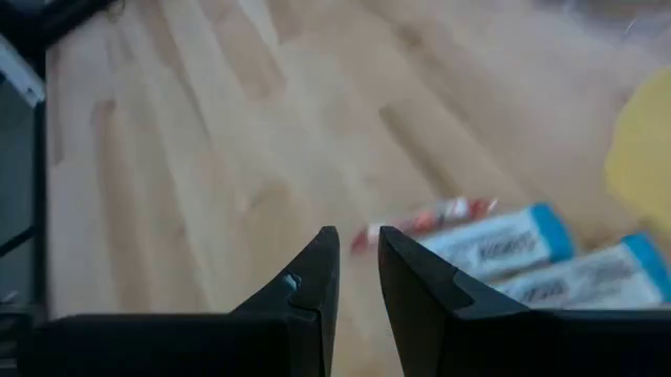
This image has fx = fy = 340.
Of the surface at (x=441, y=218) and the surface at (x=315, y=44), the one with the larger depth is the surface at (x=315, y=44).
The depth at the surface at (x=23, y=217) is 346 millimeters.
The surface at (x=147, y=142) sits 335 millimeters from the camera.
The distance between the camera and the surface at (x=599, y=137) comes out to 203 millimeters.
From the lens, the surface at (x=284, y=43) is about 328 millimeters away.
